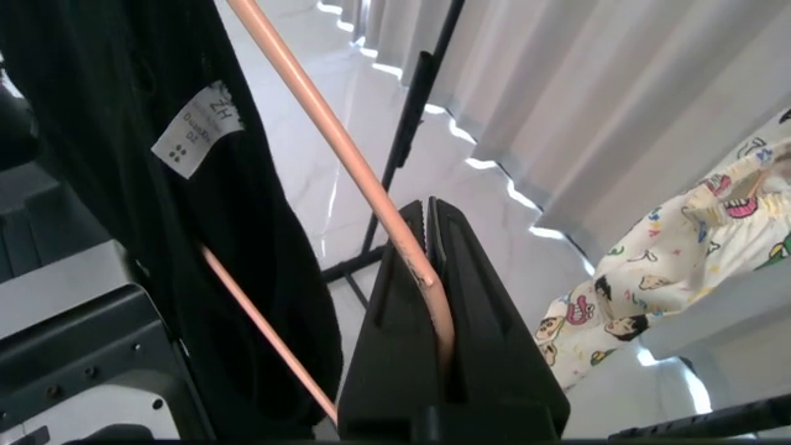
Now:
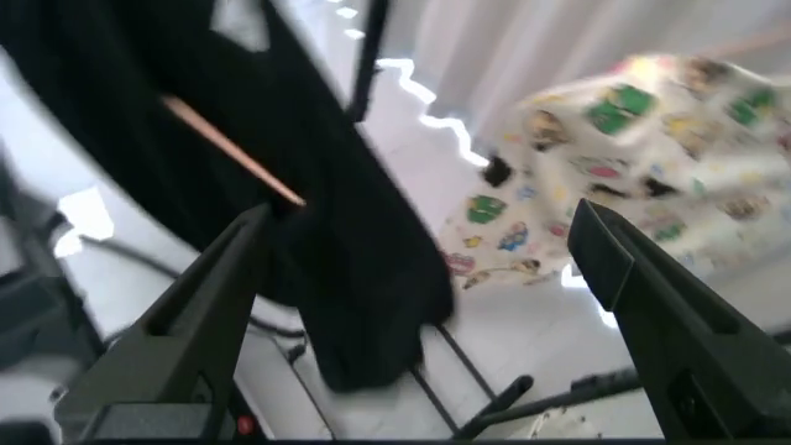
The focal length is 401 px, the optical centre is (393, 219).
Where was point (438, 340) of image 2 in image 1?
hidden
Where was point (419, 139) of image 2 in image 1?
[463, 181]
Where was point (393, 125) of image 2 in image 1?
[438, 168]
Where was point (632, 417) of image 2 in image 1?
out of view
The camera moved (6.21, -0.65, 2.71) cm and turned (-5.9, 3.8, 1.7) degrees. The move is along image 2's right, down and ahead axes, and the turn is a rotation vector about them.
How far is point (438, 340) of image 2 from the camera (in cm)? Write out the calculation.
In image 1: hidden, so can't triangulate
Depth by eye ≈ 116.3 cm
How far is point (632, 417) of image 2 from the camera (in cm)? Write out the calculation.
In image 1: out of view, so can't triangulate
Depth by eye ≈ 115.8 cm
